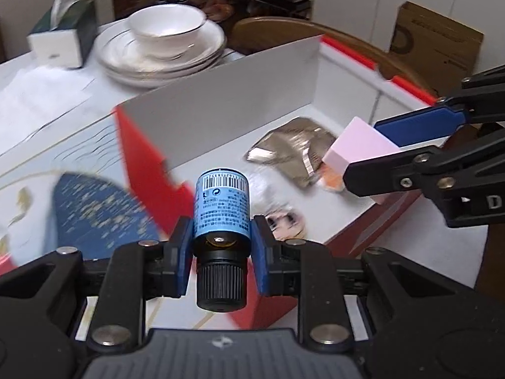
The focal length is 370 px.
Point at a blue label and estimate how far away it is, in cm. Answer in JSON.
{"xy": [220, 191], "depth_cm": 15.2}
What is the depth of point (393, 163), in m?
0.157
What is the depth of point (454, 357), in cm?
4.6
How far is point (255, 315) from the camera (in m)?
0.237
